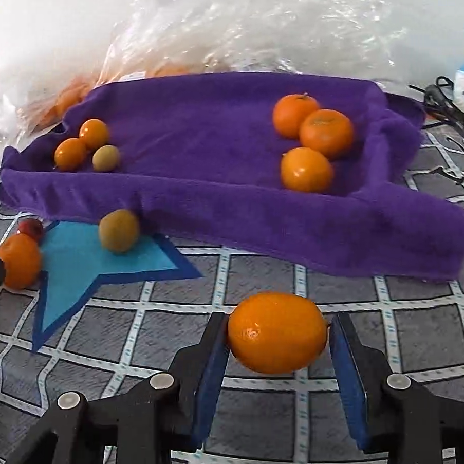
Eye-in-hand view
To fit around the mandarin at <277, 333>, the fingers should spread 4 cm.
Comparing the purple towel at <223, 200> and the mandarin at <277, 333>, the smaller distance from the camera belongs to the mandarin.
